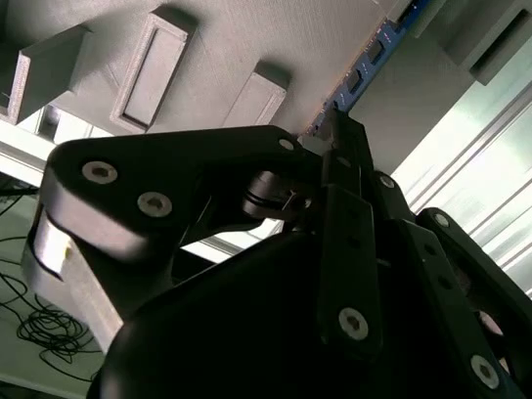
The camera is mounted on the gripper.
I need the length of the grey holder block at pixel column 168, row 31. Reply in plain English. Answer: The actual length of the grey holder block at pixel column 168, row 31 is close to 5.9 centimetres.
